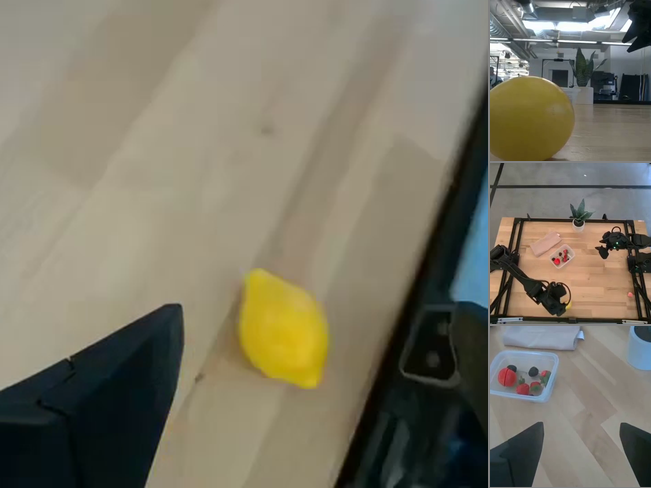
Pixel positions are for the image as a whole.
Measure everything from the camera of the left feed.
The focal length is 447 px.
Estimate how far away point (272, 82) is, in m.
0.274
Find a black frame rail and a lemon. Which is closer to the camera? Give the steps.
Black frame rail: at (425, 352), depth ~ 24.7 cm
Lemon: at (284, 327), depth ~ 21.4 cm
Comparison: 21.4 < 24.7
Closer to the camera: lemon
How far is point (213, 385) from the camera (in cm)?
22.8
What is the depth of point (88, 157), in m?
0.232
